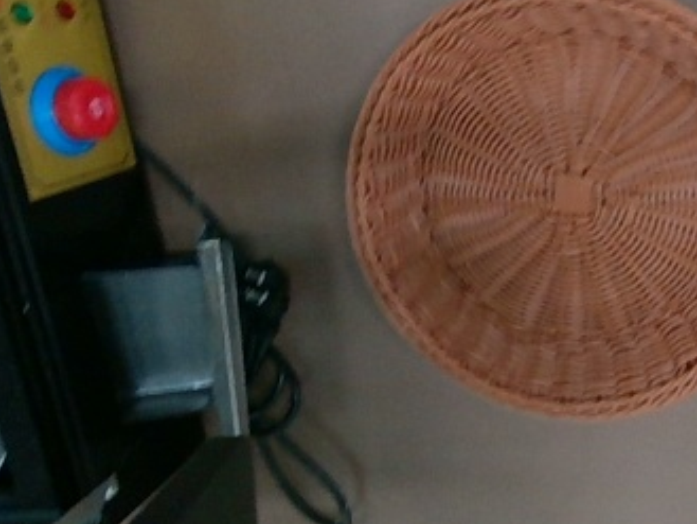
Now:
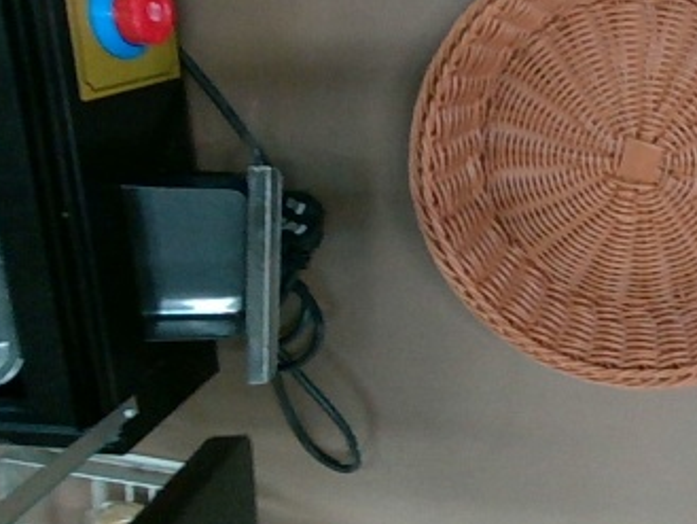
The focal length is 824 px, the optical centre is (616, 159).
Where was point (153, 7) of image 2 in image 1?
[95, 104]
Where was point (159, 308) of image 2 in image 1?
[135, 390]
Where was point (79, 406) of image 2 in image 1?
[58, 489]
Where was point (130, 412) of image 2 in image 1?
[111, 490]
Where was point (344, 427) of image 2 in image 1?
[333, 487]
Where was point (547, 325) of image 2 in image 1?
[506, 365]
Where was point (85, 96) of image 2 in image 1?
[36, 195]
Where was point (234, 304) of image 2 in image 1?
[204, 376]
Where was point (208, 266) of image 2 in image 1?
[175, 342]
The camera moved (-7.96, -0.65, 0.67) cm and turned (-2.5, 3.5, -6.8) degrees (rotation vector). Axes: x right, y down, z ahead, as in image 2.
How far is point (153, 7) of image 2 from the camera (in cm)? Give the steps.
Same point in image 1: (95, 104)
Lens distortion: small
Corrected for the turn = (95, 104) rotated by (2.5, -3.5, 6.8) degrees = (32, -3)
Parallax in x = 32 − 153 = -121 px
Pixels from centre = 32 − 616 = -584 px
Depth = (focal length × move right − pixels from centre × move ahead) / parallax = (824 × (-7.96) − (-584) × 0.67) / (-121) = (-6559.04 − (-391.28)) / (-121) = -6167.76 / (-121) = 51.0 cm
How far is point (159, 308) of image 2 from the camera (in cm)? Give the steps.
Same point in image 1: (135, 390)
Lens distortion: small
Corrected for the turn = (135, 390) rotated by (2.5, -3.5, 6.8) degrees = (47, 297)
Parallax in x = 47 − 159 = -112 px
Pixels from centre = 47 − 616 = -569 px
Depth = (focal length × move right − pixels from centre × move ahead) / parallax = (824 × (-7.96) − (-569) × 0.67) / (-112) = (-6559.04 − (-381.23)) / (-112) = -6177.81 / (-112) = 55.2 cm
